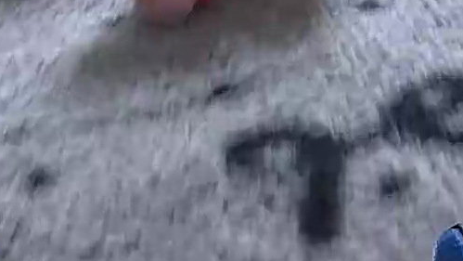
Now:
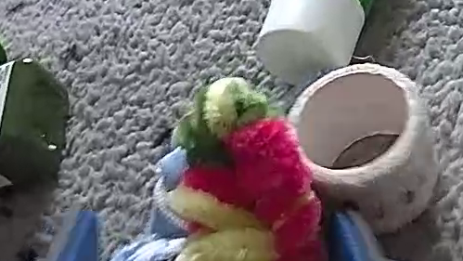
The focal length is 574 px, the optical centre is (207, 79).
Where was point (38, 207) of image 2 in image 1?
out of view
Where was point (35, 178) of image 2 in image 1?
out of view
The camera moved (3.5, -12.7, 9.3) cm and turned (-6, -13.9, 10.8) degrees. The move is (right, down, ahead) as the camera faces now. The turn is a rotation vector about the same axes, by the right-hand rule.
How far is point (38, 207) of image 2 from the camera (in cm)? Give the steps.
In image 1: out of view, so can't triangulate
Estimated depth ≈ 18.6 cm
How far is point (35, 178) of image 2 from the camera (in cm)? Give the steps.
In image 1: out of view, so can't triangulate
Estimated depth ≈ 18.9 cm
